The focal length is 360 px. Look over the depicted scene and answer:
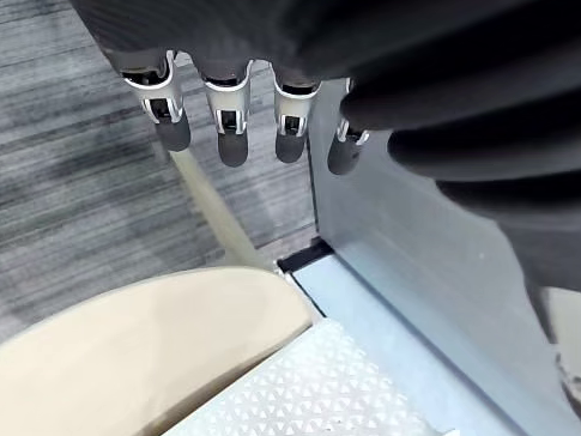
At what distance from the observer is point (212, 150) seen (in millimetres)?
692

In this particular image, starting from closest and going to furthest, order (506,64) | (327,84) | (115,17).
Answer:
(506,64) < (115,17) < (327,84)

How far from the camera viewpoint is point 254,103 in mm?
684

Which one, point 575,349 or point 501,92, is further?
point 575,349

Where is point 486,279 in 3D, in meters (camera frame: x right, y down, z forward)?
(0.313, 0.098, 0.563)

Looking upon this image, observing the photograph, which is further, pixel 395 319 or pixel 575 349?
pixel 395 319

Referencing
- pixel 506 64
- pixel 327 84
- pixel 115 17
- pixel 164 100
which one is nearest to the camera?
pixel 506 64

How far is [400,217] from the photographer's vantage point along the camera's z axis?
709 mm

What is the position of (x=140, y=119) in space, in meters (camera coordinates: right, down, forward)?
(-0.239, -0.159, 0.589)

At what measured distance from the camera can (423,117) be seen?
0.061 m

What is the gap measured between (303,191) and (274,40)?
2.430 ft

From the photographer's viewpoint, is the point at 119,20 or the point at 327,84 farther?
the point at 327,84

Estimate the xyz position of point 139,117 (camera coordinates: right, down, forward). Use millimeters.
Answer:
(-240, -160, 587)

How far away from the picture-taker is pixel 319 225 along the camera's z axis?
0.880m

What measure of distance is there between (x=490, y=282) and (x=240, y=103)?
0.550m

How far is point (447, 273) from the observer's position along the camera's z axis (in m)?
0.636

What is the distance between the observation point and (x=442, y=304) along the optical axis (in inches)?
26.04

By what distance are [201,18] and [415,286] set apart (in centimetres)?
72.2

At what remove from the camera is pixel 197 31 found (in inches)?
2.81

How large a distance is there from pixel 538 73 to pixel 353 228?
31.99 inches

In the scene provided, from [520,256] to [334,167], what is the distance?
0.357 ft

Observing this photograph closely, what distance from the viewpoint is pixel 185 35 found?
73 millimetres
